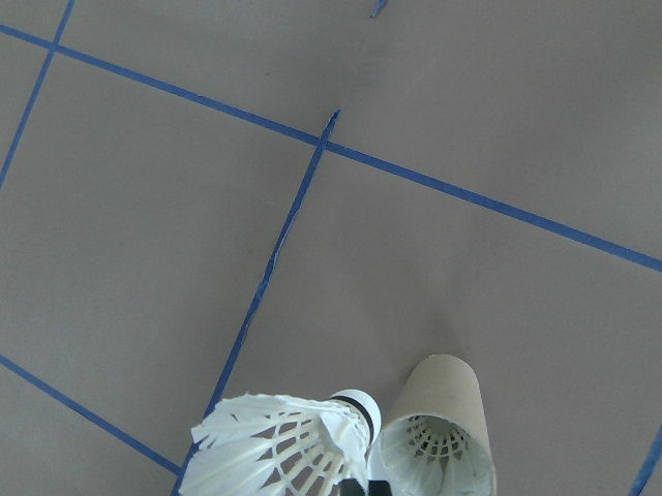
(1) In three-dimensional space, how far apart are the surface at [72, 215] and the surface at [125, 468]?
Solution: 31.0 centimetres.
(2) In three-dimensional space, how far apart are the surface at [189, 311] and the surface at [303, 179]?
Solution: 19.7 centimetres.
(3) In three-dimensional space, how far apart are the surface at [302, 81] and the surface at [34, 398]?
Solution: 50.3 centimetres.
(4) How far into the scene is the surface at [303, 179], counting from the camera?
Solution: 52.2 centimetres.
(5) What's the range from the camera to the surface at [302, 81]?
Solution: 52.9 centimetres.
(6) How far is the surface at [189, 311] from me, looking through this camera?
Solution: 55.0 centimetres.
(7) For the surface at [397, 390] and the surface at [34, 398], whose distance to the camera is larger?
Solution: The surface at [34, 398].
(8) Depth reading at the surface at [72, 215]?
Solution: 60.2 centimetres.
